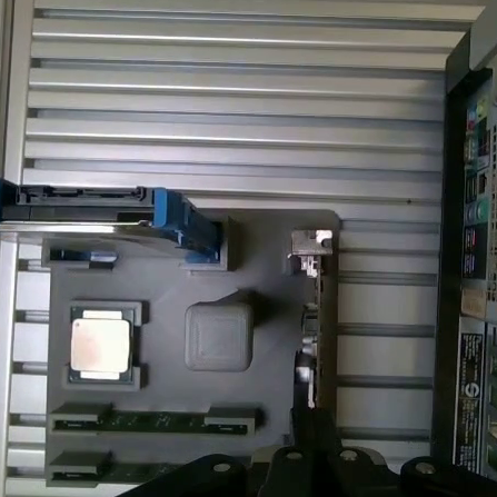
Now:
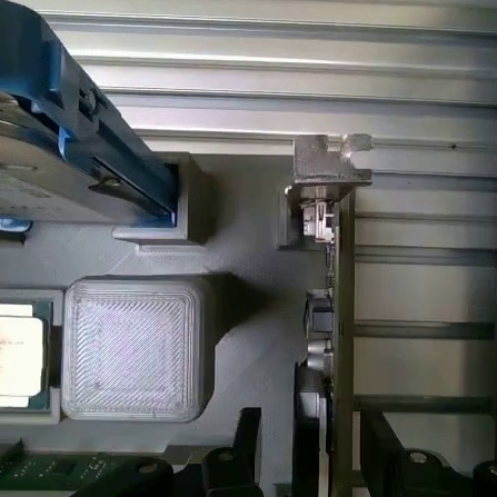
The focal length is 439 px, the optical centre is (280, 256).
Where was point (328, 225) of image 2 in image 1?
[314, 267]
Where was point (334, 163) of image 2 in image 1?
[313, 244]
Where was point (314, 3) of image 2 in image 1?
[311, 101]
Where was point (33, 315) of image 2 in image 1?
[122, 318]
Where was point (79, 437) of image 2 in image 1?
[150, 401]
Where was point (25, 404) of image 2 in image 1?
[116, 377]
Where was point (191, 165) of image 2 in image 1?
[229, 221]
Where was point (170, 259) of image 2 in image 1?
[212, 280]
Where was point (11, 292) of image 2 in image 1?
[106, 303]
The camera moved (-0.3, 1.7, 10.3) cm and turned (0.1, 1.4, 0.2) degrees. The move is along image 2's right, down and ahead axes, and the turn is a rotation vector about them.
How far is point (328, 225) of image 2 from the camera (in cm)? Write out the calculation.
In image 1: (314, 267)
Lens distortion: small
Without the rotation = (314, 267) rotated by (-0.1, -1.4, -0.2) degrees = (303, 268)
Parallax in y = 268 - 225 = 43 px
Pixels from centre = 268 - 256 = 12 px
Depth = (focal length * move down - pixels from centre * move ahead) / parallax = (439 * 1.7 - 12 * 10.3) / 43 = (746.3 - 123.6) / 43 = 622.7 / 43 = 14.5 cm
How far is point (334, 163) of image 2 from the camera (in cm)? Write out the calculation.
In image 1: (313, 244)
Lens distortion: small
Without the rotation = (313, 244) rotated by (-0.1, -1.4, -0.2) degrees = (302, 245)
Parallax in y = 245 - 163 = 82 px
Pixels from centre = 245 - 256 = -11 px
Depth = (focal length * move down - pixels from centre * move ahead) / parallax = (439 * 1.7 - (-11) * 10.3) / 82 = (746.3 - (-113.3)) / 82 = 859.6 / 82 = 10.5 cm
